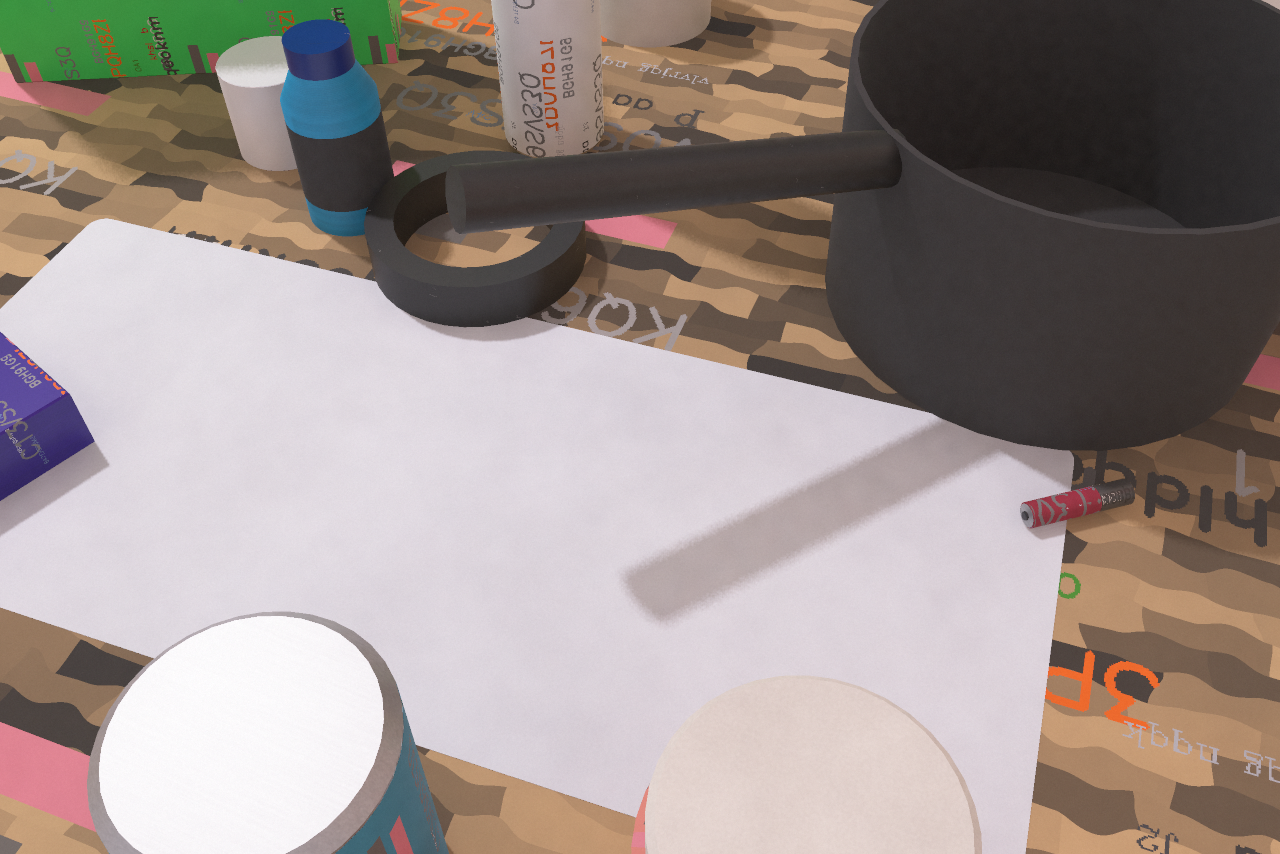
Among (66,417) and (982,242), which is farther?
(66,417)

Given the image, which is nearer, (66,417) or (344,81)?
(66,417)

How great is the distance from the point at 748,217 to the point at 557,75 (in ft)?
0.384

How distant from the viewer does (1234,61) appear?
1.700ft

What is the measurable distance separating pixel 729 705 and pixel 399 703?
0.276 ft

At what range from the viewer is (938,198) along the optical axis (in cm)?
42.6

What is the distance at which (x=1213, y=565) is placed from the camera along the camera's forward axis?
444mm

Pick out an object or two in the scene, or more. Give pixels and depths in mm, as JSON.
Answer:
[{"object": "pot", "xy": [988, 264], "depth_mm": 428}, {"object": "battery", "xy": [1077, 503], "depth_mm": 452}]

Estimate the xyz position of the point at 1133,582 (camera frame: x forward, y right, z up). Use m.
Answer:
(0.439, 0.185, -0.058)

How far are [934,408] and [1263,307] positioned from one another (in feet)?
0.419

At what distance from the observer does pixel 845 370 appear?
51.4 centimetres

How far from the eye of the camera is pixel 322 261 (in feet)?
1.852

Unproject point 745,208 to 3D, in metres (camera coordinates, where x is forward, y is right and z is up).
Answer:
(0.591, 0.053, 0.110)

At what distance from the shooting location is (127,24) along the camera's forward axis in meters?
0.650

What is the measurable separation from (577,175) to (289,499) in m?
0.183

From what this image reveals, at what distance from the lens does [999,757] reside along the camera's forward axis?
1.286 feet

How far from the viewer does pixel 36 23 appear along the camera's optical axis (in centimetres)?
64.5

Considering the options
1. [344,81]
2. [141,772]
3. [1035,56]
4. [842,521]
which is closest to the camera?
[141,772]
